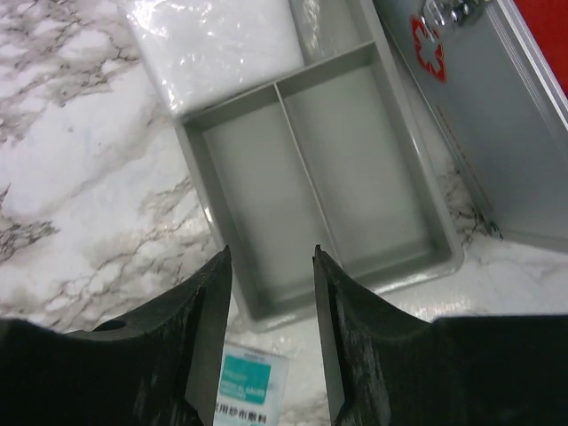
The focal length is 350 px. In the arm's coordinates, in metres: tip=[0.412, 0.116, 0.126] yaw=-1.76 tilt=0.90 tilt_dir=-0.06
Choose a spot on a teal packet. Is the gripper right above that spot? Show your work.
Teal packet: pixel (253, 374)
Spot straight below the gripper: (302, 243)
Error right in the image: about -0.039 m
Error up in the image: about -0.099 m
Image right, in the arm's axes = (cos(yaw), sin(yaw)) = (cos(-1.76), sin(-1.76)) = (-0.188, -0.982)
Image up, in the arm's axes = (-sin(yaw), cos(yaw)) = (0.982, -0.188)
Move = error right * image right + error up * image up = -0.039 * (-0.188, -0.982) + (-0.099) * (0.982, -0.188) = (-0.090, 0.057) m
Target = tip + move = (0.412, 0.116) + (-0.090, 0.057) = (0.322, 0.173) m
Length of the move = sqrt((-0.090)^2 + 0.057^2) = 0.107 m
Lined up (within 0.02 m)? 0.107 >= 0.02, so no
